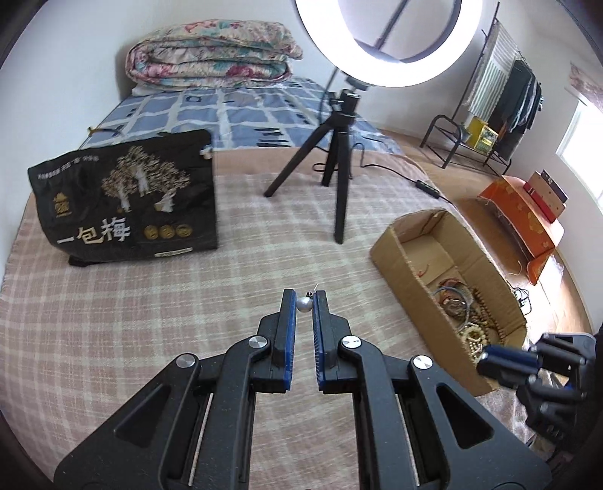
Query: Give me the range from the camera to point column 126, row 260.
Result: About 8.9 in.
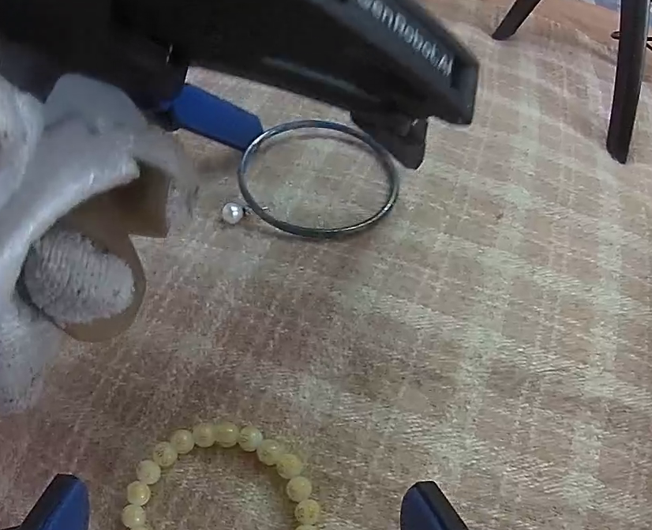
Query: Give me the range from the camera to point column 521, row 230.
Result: About 7.8 in.
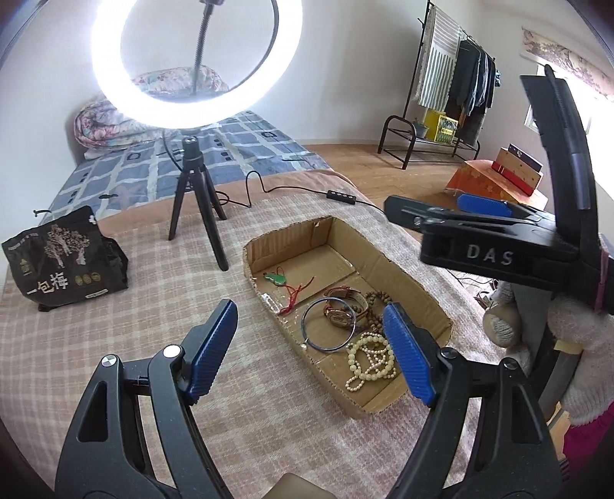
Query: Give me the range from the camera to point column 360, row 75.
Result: About 60.9 in.
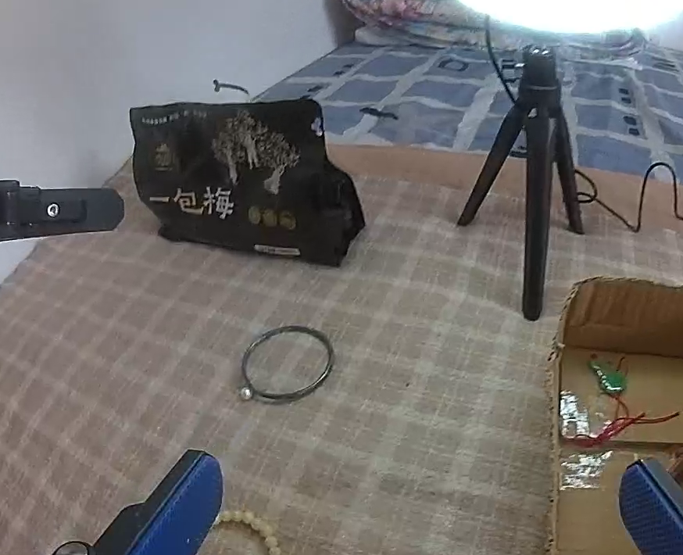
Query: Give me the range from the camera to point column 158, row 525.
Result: About 3.1 in.
